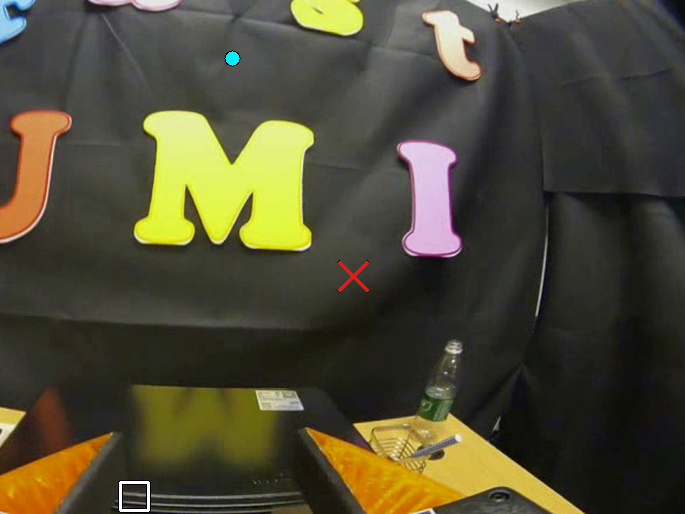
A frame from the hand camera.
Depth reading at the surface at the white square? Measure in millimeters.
156mm
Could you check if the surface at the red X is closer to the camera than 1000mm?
Yes
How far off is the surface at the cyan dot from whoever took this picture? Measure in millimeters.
622mm
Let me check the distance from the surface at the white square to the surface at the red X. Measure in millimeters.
581mm
